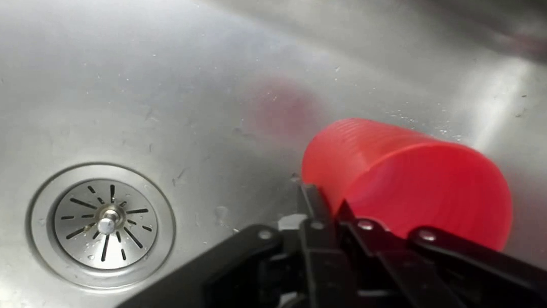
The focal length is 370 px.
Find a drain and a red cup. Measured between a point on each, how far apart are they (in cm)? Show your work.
Drain: pixel (101, 225), depth ≈ 31.8 cm
Red cup: pixel (412, 179), depth ≈ 20.1 cm
Gap across the image ≈ 22.0 cm
Depth gap = 31.8 - 20.1 = 11.7 cm
Total distance = √(gap across the image² + depth gap²) = √(22.0² + 11.7²) = 24.9 cm
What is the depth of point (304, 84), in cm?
29.4
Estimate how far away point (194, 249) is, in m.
0.335
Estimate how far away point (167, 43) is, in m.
0.274
